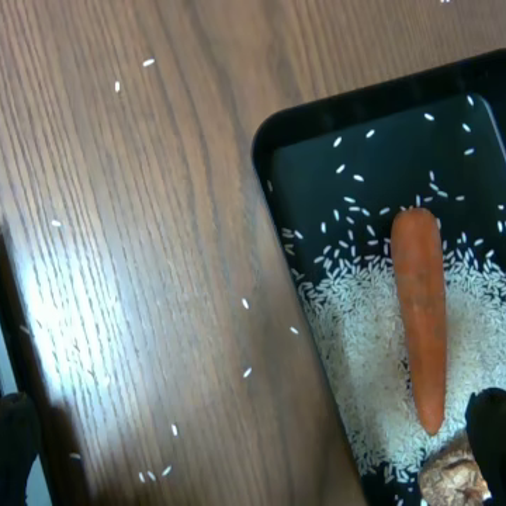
(1) how much left or right till im lined up with the carrot at (419, 316)
Use mm.
Solution: 95 millimetres right.
(2) Please estimate how far the carrot at (419, 316) lies ahead of the gripper tips along its pointing axis. Use mm.
Solution: 147 millimetres.
